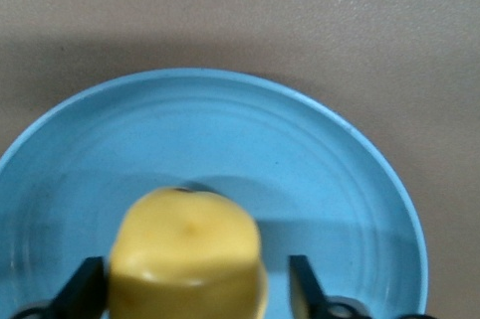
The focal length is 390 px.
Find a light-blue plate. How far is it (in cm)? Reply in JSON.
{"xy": [321, 185], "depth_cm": 16.3}
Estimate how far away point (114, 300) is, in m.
0.145
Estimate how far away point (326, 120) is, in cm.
15.3
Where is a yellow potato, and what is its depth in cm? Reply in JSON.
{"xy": [186, 274], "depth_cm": 13.7}
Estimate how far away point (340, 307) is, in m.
0.117
